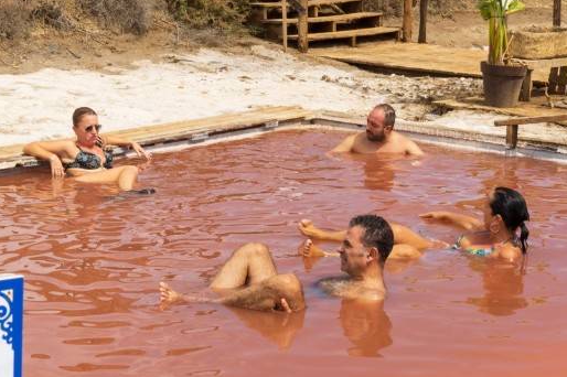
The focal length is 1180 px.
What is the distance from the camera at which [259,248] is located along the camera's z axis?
703cm

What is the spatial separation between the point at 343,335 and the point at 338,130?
221 inches

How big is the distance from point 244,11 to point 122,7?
206 centimetres

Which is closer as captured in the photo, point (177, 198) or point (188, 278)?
point (188, 278)

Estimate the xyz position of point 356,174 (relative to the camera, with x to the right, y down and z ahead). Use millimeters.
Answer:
(626, -120, 10087)

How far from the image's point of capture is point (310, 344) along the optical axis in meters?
6.22

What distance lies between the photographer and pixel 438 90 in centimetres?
1417

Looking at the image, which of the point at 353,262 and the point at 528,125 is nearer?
the point at 353,262

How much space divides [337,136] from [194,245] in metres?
3.92

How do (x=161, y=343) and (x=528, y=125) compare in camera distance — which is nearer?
(x=161, y=343)

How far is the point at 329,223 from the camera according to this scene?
8678 millimetres

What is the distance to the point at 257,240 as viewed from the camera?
8.18 metres

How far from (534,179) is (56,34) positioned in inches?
324

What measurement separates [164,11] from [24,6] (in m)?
2.27

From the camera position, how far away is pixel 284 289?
6.53 metres

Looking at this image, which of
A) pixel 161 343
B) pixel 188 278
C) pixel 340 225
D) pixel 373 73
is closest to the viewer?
pixel 161 343

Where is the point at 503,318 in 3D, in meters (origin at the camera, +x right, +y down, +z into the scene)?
(1.23, 0.72, 6.66)

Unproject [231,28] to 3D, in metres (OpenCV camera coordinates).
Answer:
(-0.77, -2.37, 17.32)

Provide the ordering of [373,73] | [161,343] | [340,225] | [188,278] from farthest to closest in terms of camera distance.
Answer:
[373,73]
[340,225]
[188,278]
[161,343]

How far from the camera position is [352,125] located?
11789mm

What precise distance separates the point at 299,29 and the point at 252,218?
346 inches

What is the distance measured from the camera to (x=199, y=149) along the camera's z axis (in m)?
11.1

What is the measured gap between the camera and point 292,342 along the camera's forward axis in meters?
6.25
